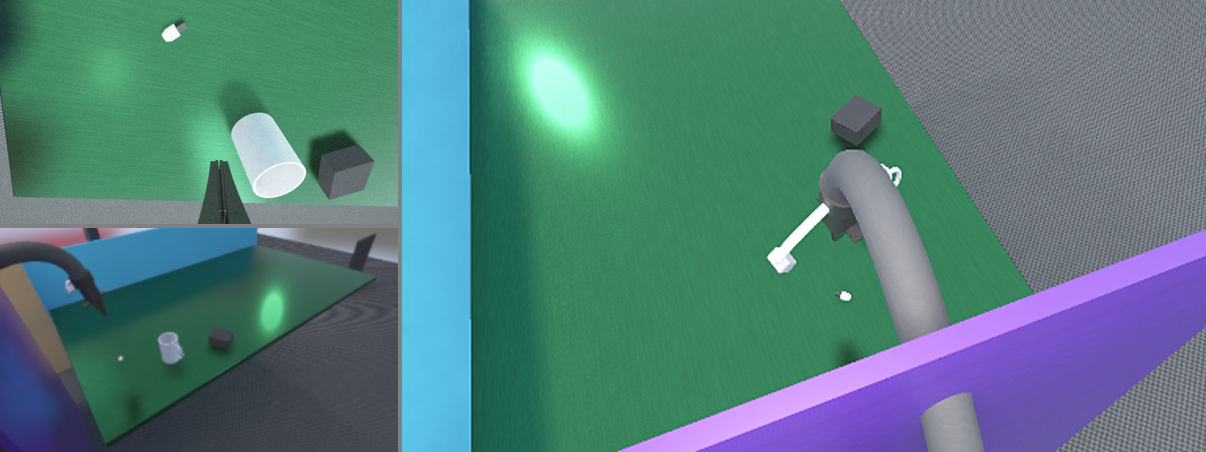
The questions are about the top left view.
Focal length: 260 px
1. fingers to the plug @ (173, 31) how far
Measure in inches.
8.2 in.
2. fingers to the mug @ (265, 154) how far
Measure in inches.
9.0 in.
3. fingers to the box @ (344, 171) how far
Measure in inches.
17.4 in.
